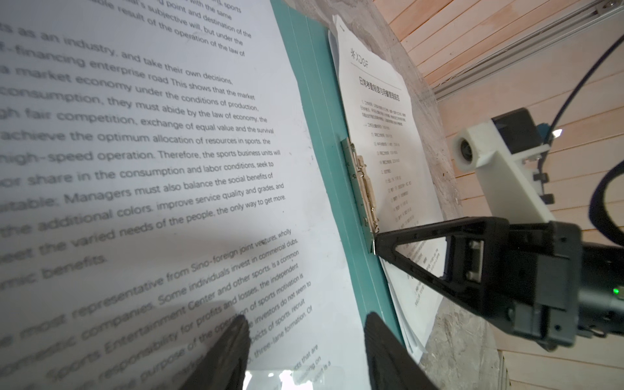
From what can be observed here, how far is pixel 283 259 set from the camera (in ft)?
0.400

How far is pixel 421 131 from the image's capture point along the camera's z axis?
43.1 cm

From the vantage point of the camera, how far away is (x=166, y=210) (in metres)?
0.086

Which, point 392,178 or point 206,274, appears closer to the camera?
point 206,274

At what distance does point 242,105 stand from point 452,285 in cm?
18.2

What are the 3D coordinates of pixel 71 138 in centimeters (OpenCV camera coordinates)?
(-7.6, -1.9, 7.1)

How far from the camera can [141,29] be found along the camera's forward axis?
93mm

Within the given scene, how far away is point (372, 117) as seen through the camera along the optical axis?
25.2cm

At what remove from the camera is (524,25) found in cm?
52.3

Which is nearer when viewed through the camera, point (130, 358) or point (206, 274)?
point (130, 358)

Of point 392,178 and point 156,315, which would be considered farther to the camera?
point 392,178

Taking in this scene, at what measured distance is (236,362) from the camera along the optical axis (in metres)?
0.077

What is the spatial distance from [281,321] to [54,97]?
12.0 centimetres

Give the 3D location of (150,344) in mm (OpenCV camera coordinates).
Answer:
(-53, 46, 75)

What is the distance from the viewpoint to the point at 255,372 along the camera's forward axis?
0.322 feet

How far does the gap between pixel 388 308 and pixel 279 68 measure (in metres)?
0.201

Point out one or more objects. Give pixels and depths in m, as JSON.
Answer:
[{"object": "logo heading", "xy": [361, 59], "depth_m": 0.268}]

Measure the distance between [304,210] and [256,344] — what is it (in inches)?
2.83
